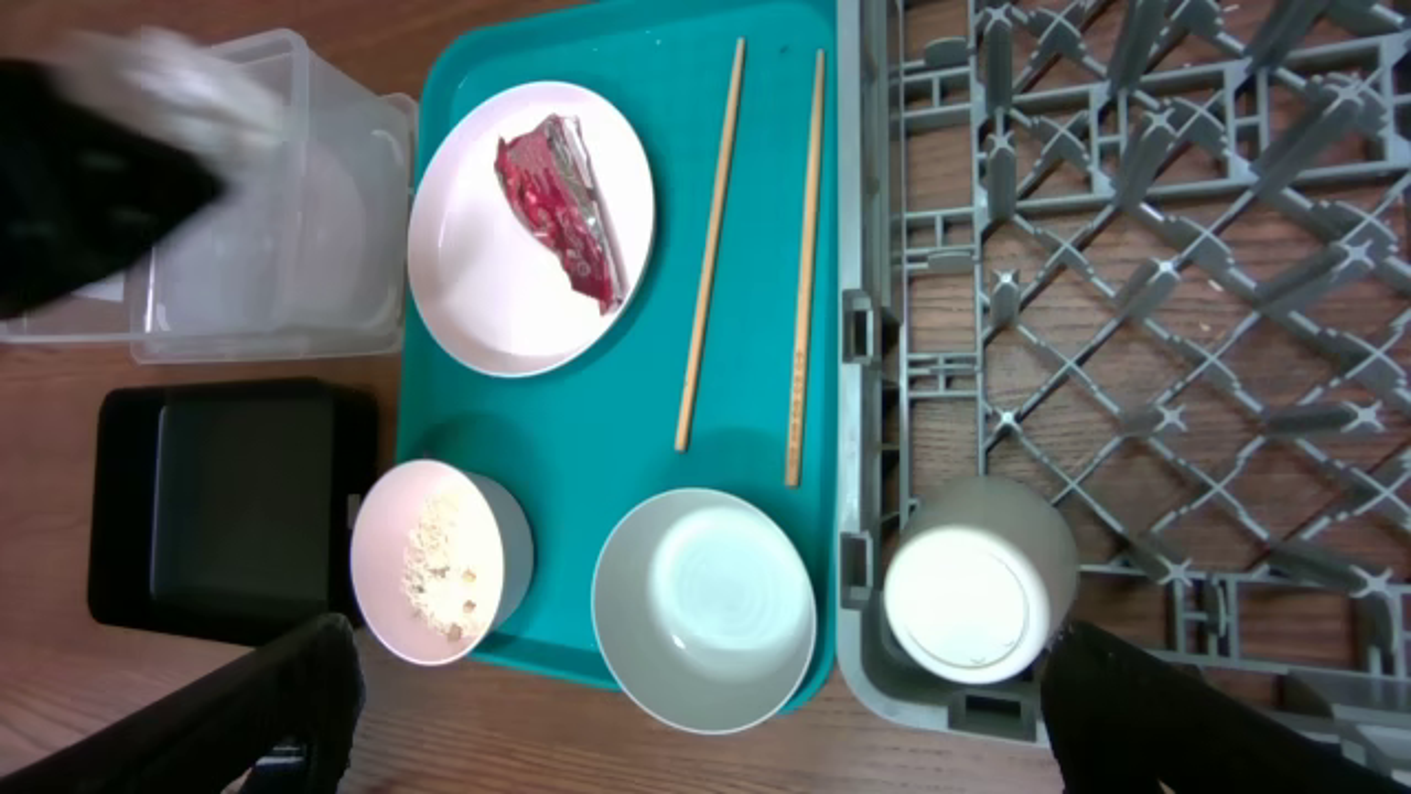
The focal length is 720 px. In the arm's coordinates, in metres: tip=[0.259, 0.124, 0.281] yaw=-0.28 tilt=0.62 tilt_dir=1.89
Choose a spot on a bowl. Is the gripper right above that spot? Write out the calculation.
Bowl: at (702, 592)
Where the gripper would land: (911, 502)
Gap right in the picture ≈ -0.113 m
Gap up in the picture ≈ -0.052 m
Picture right, in the arm's axes = (cos(yaw), sin(yaw)) = (cos(-0.28), sin(-0.28)) = (0.961, -0.276)
Picture up, in the arm's axes = (-sin(yaw), cos(yaw)) = (0.276, 0.961)
Move = gap right × picture right + gap up × picture up = -0.113 × (0.961, -0.276) + (-0.052) × (0.276, 0.961) = (-0.123, -0.019) m
Target = tip + move = (0.259, 0.124) + (-0.123, -0.019) = (0.136, 0.105) m
Distance to move = √((-0.123)² + (-0.019)²) = 0.124 m
Lined up (within 0.02 m)? 0.124 ≥ 0.02, so no
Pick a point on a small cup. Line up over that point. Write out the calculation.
Small cup: at (982, 572)
Where the gripper would land: (911, 502)
Gap right in the picture ≈ 0.033 m
Gap up in the picture ≈ -0.014 m
Picture right, in the arm's axes = (cos(yaw), sin(yaw)) = (cos(-0.28), sin(-0.28)) = (0.961, -0.276)
Picture up, in the arm's axes = (-sin(yaw), cos(yaw)) = (0.276, 0.961)
Move = gap right × picture right + gap up × picture up = 0.033 × (0.961, -0.276) + (-0.014) × (0.276, 0.961) = (0.028, -0.023) m
Target = tip + move = (0.259, 0.124) + (0.028, -0.023) = (0.287, 0.101) m
Distance to move = √(0.028² + (-0.023)²) = 0.036 m
Lined up before the move (within 0.02 m)? 0.036 ≥ 0.02, so no
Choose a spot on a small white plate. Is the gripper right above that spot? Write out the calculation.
Small white plate: at (508, 318)
Where the gripper would land: (911, 502)
Gap right in the picture ≈ -0.251 m
Gap up in the picture ≈ 0.109 m
Picture right, in the arm's axes = (cos(yaw), sin(yaw)) = (cos(-0.28), sin(-0.28)) = (0.961, -0.276)
Picture up, in the arm's axes = (-sin(yaw), cos(yaw)) = (0.276, 0.961)
Move = gap right × picture right + gap up × picture up = -0.251 × (0.961, -0.276) + 0.109 × (0.276, 0.961) = (-0.211, 0.174) m
Target = tip + move = (0.259, 0.124) + (-0.211, 0.174) = (0.048, 0.298) m
Distance to move = √((-0.211)² + 0.174²) = 0.273 m
Lined up (within 0.02 m)? 0.273 ≥ 0.02, so no
